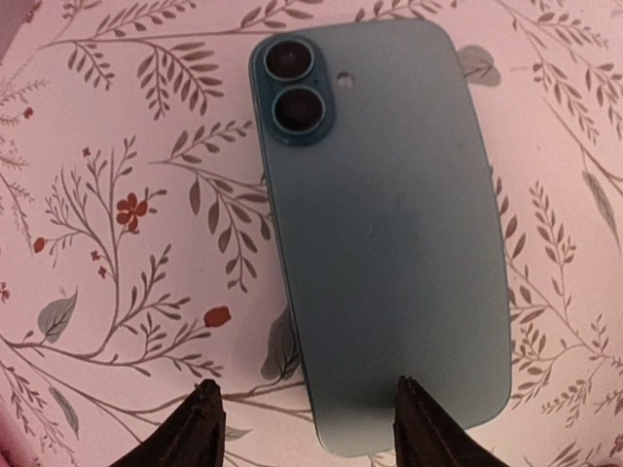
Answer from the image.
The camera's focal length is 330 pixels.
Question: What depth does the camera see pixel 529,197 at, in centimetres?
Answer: Its depth is about 10.2 cm.

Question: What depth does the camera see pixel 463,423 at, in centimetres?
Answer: Its depth is about 10.0 cm.

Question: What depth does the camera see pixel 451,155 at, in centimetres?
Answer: Its depth is about 9.9 cm.

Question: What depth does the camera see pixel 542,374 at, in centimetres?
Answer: Its depth is about 10.1 cm.

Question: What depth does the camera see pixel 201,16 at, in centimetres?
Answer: Its depth is about 10.6 cm.

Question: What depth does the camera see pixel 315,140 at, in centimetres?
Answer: Its depth is about 9.9 cm.

